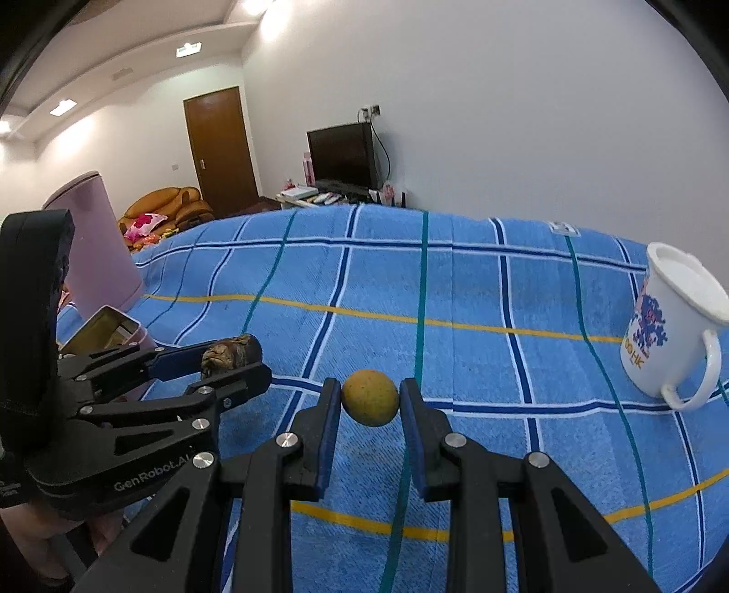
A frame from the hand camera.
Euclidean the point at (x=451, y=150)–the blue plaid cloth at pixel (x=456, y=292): 126.6 centimetres
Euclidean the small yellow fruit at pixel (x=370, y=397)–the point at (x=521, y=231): 22.6 centimetres
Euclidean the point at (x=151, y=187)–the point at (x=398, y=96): 367.3 centimetres
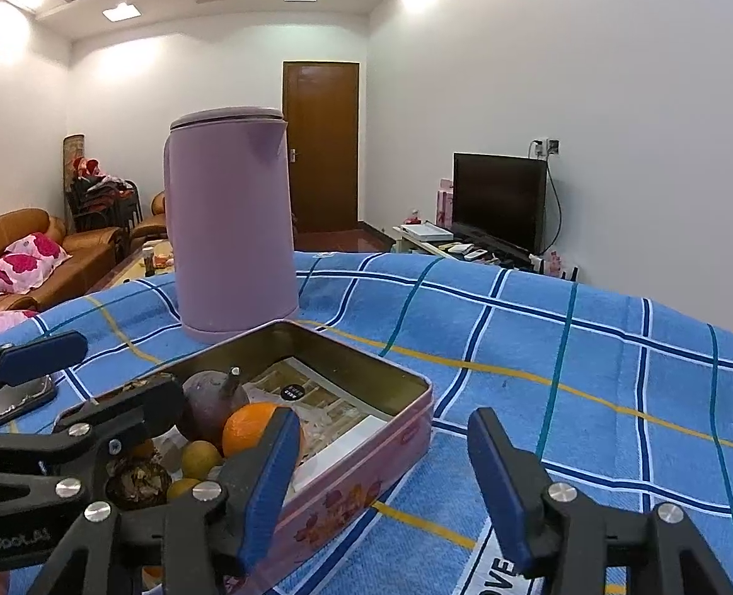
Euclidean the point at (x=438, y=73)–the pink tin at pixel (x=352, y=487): 296.0 centimetres
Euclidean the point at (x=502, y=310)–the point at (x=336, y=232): 413.5 centimetres
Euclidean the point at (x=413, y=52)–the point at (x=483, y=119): 131.1 centimetres
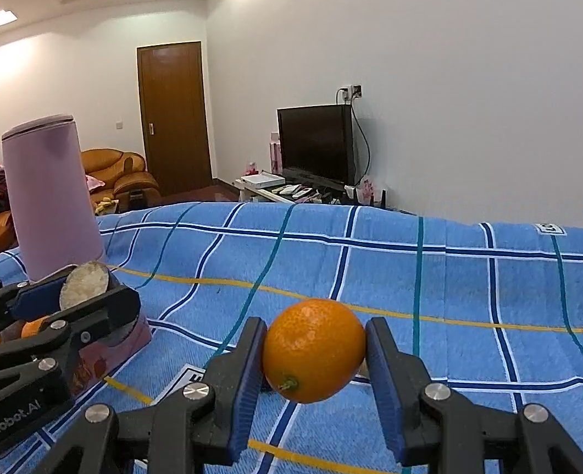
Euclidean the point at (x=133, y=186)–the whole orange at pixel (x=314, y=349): 364.8 centimetres
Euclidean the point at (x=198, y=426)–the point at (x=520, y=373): 23.1 centimetres
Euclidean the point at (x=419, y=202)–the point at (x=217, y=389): 160.3 centimetres
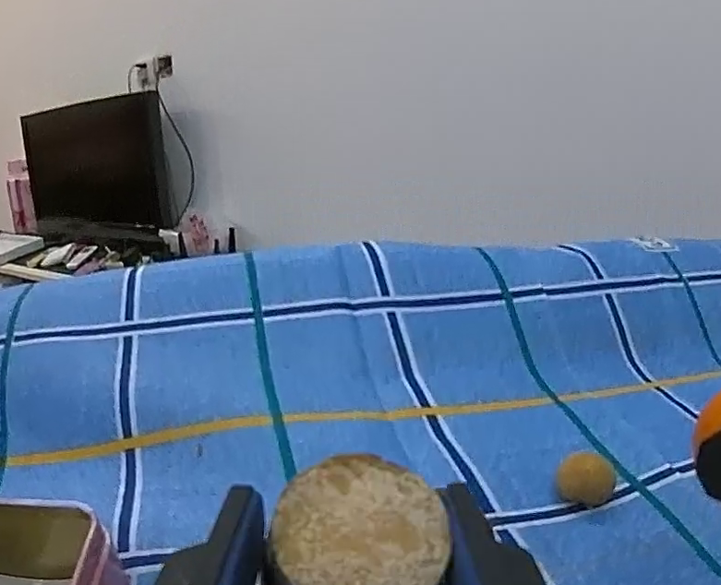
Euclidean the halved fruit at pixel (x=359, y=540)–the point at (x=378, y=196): 140.2 centimetres
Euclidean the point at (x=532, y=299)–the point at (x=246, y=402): 19.1 centimetres
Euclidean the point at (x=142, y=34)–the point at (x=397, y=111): 94.6 centimetres
